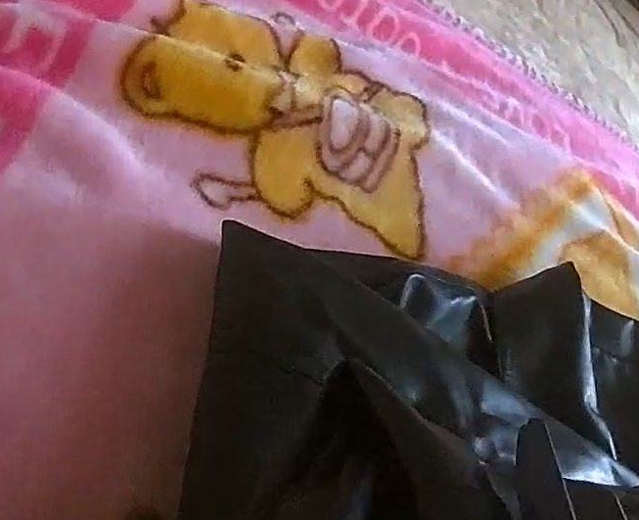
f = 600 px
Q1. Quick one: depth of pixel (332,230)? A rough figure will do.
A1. 32 cm

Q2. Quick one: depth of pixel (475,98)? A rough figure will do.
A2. 48 cm

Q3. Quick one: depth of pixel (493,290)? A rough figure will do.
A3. 35 cm

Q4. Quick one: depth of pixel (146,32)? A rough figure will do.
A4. 31 cm

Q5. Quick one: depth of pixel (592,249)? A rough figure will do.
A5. 44 cm

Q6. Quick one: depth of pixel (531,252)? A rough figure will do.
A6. 40 cm

